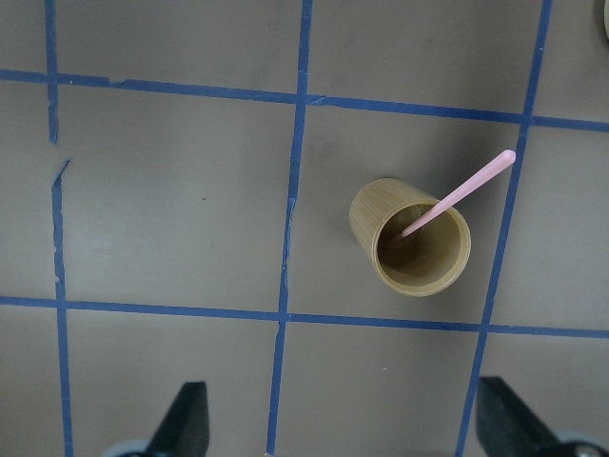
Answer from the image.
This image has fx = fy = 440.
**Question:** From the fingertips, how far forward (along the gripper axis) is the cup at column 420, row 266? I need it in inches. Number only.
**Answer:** 10.0

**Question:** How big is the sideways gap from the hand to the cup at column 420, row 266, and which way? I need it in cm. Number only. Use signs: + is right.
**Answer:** +9.3

